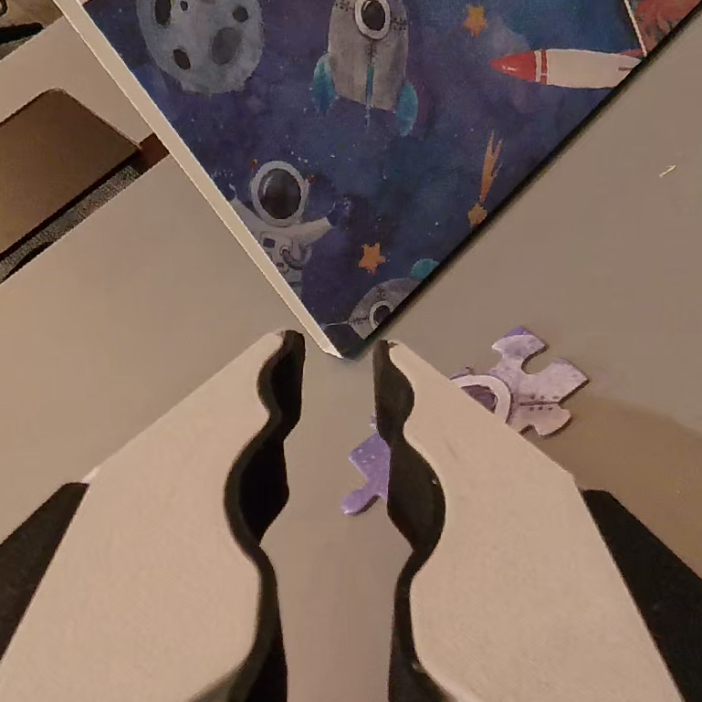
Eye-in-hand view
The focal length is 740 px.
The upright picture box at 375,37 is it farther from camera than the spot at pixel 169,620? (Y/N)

Y

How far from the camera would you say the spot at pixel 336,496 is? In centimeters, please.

It's about 19.5 centimeters away.

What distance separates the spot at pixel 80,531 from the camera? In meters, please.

0.086 meters from the camera.

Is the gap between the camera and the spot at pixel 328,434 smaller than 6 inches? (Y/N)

N

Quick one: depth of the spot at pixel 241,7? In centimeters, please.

Close to 18.6 centimeters.

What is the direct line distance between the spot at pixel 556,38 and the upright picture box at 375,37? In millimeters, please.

Approximately 67 millimeters.

